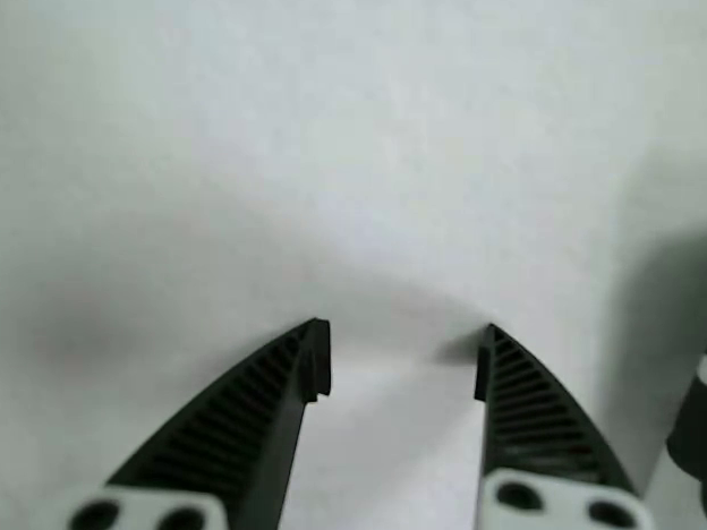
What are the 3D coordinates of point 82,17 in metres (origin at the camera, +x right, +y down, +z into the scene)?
(-0.059, -0.054, 0.110)

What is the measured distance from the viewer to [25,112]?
4.65 inches

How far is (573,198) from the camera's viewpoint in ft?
0.429

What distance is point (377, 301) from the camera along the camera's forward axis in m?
0.142

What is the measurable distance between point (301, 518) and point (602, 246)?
130mm

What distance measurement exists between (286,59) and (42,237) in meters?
0.078

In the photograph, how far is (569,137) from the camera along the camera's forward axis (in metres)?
0.124

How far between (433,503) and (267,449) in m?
0.107

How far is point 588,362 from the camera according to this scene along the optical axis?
0.152 metres

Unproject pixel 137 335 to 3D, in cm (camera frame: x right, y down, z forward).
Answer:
(-6.1, 2.0, 14.5)

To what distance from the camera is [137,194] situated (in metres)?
0.127

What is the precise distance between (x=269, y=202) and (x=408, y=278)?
42mm

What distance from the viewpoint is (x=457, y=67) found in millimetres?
117

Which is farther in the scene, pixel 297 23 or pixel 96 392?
pixel 96 392

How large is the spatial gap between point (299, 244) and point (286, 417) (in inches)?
1.84

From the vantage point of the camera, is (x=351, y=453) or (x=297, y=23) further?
(x=351, y=453)

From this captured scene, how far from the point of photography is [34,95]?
0.382 ft

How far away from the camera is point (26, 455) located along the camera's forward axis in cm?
16.4

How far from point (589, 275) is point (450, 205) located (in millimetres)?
44

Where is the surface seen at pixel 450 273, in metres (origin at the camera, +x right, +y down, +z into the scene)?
(0.026, 0.002, 0.139)

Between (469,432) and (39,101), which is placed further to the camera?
(469,432)
